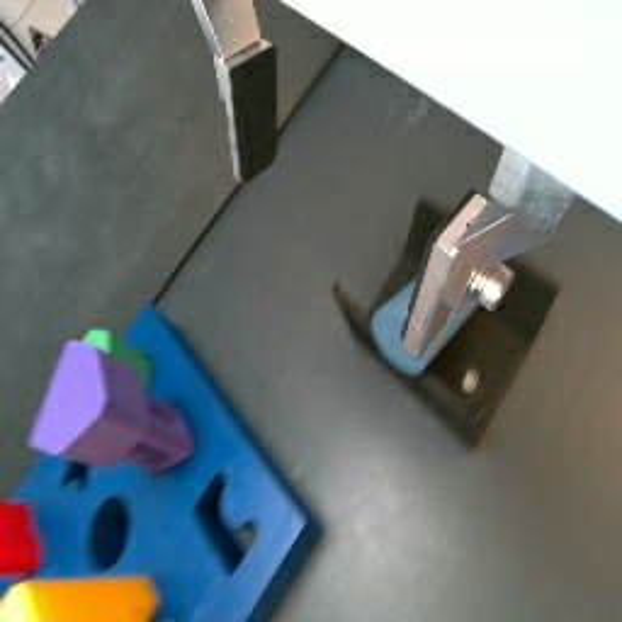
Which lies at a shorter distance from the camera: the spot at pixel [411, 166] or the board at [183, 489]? the board at [183, 489]
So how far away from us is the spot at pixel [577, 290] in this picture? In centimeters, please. 29.7 centimeters
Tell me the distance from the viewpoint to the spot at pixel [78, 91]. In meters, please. 0.393 meters
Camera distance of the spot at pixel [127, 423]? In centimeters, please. 23.9 centimeters
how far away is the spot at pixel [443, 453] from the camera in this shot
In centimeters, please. 29.2 centimeters
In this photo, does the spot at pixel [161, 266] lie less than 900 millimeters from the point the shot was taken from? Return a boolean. true
